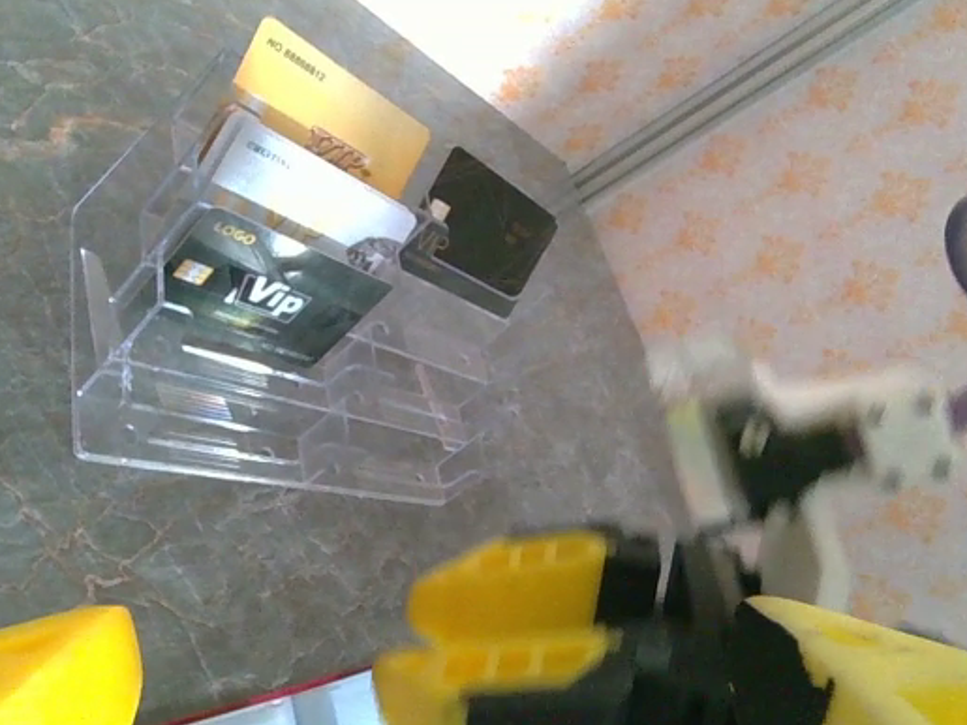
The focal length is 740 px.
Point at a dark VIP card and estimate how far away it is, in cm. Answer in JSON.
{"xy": [479, 256], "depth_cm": 33.8}
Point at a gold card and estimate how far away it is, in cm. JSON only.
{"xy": [322, 106], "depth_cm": 25.6}
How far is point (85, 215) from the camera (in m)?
0.288
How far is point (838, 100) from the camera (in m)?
0.777
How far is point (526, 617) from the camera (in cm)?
22.3
